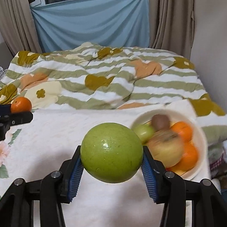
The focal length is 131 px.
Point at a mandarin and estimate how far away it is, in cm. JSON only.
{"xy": [21, 105], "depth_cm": 16.3}
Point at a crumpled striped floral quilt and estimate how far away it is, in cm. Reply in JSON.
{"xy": [111, 81], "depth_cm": 72.0}
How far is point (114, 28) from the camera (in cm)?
119.9
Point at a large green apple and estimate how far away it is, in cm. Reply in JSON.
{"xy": [111, 152], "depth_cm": 9.1}
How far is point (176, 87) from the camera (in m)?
0.707
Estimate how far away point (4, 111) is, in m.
0.163
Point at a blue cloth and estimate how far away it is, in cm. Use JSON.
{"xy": [90, 26], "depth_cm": 119.0}
